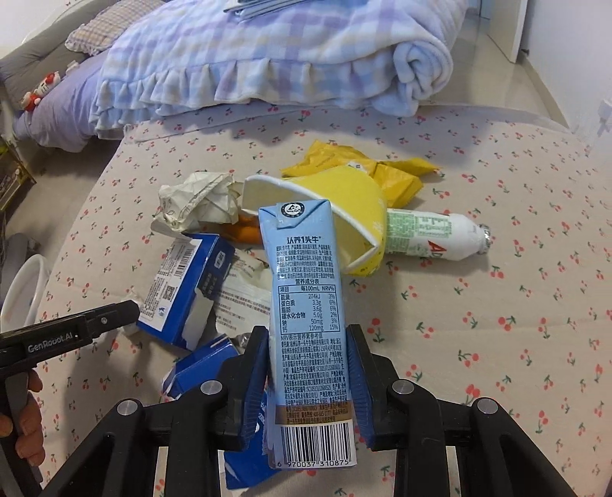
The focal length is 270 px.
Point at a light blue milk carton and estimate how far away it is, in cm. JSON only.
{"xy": [306, 290], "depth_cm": 11.1}
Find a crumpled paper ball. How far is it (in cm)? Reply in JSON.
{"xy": [199, 202], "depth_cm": 18.6}
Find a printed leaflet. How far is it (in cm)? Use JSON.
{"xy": [244, 301], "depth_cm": 18.0}
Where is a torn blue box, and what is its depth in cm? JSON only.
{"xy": [202, 369], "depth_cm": 15.2}
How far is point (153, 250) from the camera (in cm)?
22.3
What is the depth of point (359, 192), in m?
0.161
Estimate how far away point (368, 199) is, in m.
0.160
